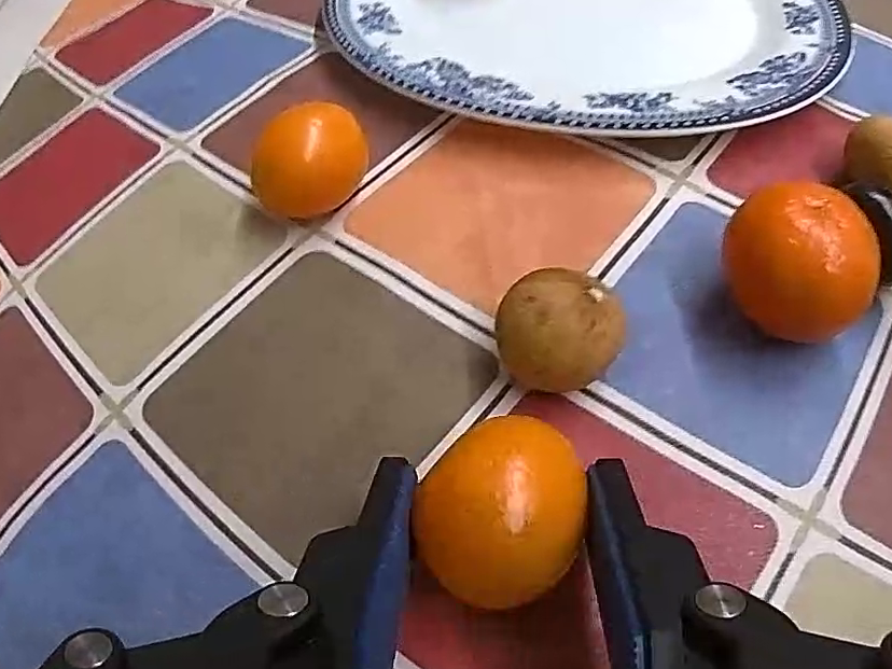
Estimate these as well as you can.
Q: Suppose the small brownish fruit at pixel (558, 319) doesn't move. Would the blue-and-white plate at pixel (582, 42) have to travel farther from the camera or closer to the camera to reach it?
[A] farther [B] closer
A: B
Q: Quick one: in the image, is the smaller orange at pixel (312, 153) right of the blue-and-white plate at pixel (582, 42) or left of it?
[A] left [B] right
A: A
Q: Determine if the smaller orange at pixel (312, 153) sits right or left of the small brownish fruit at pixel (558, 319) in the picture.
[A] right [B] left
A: B
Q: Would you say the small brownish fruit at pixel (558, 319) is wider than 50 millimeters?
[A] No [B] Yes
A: A
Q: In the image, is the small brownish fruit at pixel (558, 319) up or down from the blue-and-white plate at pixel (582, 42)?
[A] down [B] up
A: A
